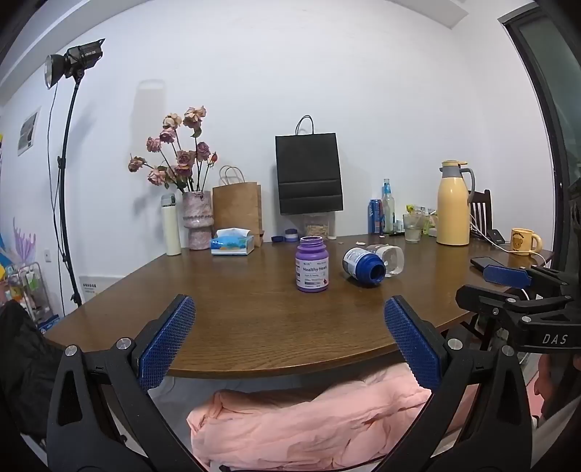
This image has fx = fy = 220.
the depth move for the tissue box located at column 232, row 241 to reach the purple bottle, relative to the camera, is closer
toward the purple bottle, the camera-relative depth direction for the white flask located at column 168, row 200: closer
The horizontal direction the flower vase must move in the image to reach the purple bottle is right.
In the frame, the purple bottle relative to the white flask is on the right.
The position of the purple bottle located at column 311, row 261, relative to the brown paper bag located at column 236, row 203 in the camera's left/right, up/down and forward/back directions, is 256 millimeters to the right, 168 millimeters down and 501 millimeters back.
